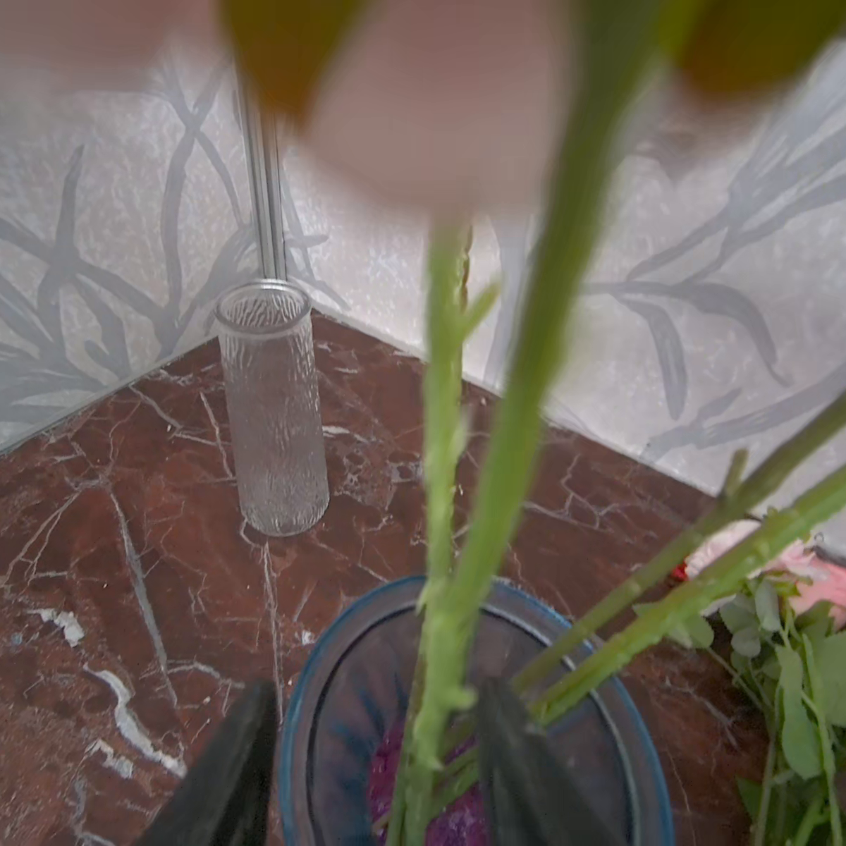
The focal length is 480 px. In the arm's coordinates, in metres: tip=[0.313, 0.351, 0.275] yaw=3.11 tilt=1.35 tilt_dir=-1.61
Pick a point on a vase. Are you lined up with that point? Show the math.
Vase: at (348, 703)
Where the gripper would land, going straight down: (363, 810)
Offset right in the image ≈ -0.005 m
Offset up in the image ≈ 0.023 m
Image right, in the arm's axes = (cos(yaw), sin(yaw)) = (cos(3.11), sin(3.11)) = (-1.000, 0.032)
Image up, in the arm's axes = (-sin(yaw), cos(yaw)) = (-0.032, -1.000)
Move = offset right × image right + offset up × image up = -0.005 × (-1.000, 0.032) + 0.023 × (-0.032, -1.000) = (0.004, -0.023) m
New position = tip + move = (0.313, 0.351) + (0.004, -0.023) = (0.317, 0.328) m
Length of the move = √(0.004² + (-0.023)²) = 0.023 m
Lined up (within 0.02 m)? 0.023 ≥ 0.02, so no
